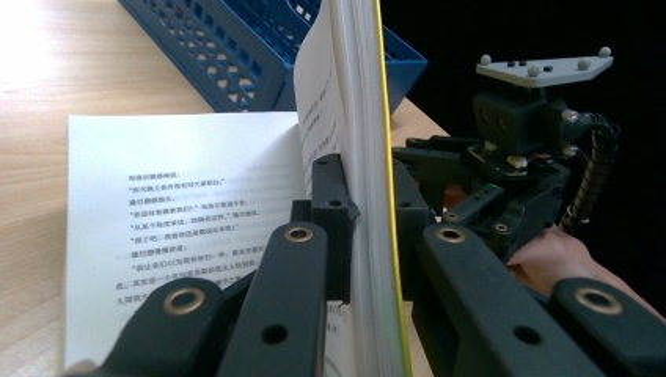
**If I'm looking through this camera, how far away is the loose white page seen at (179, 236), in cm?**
Approx. 17.9 centimetres.

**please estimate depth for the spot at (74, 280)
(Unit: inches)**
Approx. 6.5 inches.

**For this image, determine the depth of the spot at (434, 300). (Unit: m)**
Approx. 0.075 metres.

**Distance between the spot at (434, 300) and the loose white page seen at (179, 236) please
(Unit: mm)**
Approx. 146 millimetres.

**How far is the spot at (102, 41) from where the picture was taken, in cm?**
Approx. 31.7 centimetres.

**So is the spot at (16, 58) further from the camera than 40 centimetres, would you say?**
No.

